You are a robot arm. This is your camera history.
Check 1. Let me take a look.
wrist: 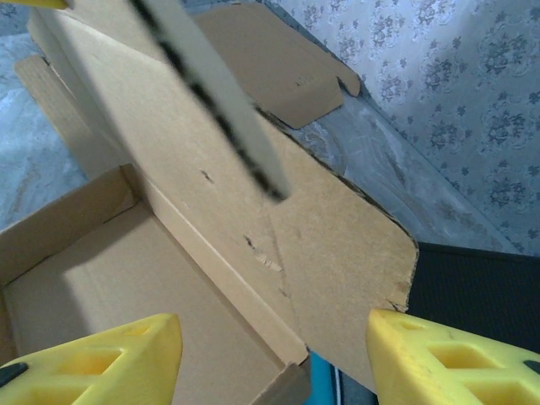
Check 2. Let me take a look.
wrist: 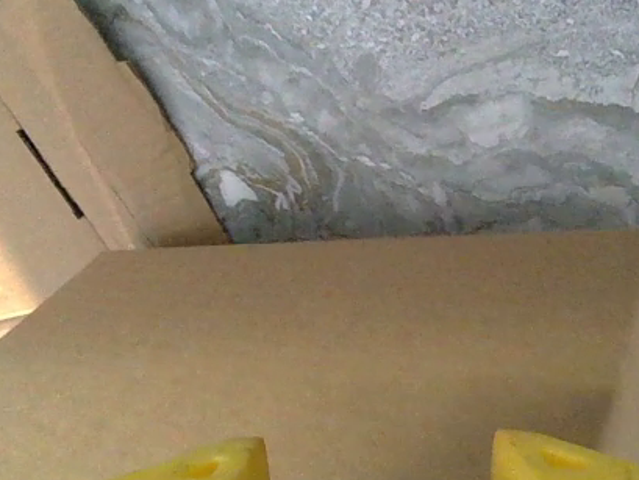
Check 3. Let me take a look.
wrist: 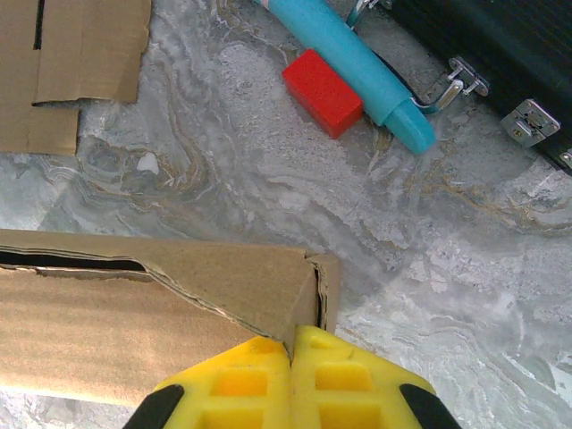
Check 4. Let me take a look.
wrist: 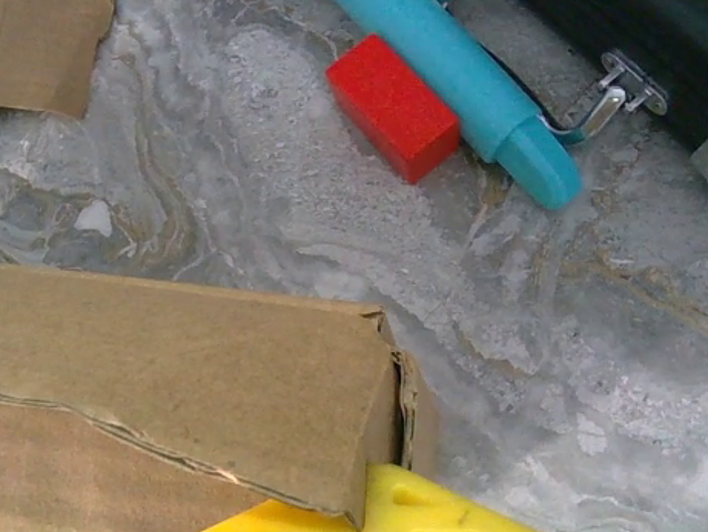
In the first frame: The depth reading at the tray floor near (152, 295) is 30 cm.
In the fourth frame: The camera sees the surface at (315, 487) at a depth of 7 cm.
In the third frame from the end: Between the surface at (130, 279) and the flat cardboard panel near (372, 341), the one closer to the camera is the flat cardboard panel near (372, 341).
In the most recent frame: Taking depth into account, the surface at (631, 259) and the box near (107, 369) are 23 cm apart.
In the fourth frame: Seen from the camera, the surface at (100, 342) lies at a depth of 10 cm.
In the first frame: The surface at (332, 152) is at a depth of 48 cm.
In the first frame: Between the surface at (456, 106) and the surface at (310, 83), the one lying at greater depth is the surface at (310, 83).
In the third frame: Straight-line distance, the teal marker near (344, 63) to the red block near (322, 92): 3 cm.
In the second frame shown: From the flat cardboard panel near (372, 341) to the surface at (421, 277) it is 3 cm.
